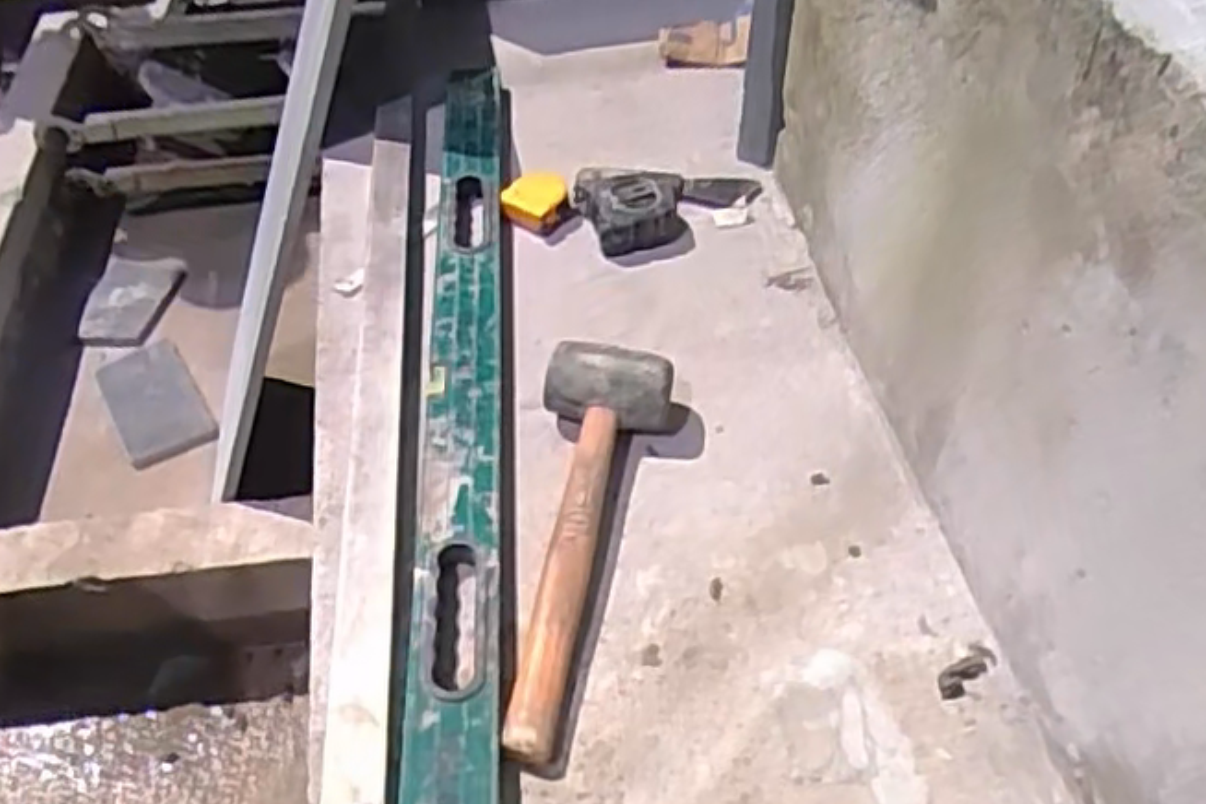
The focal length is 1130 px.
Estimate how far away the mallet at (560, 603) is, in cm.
79.6
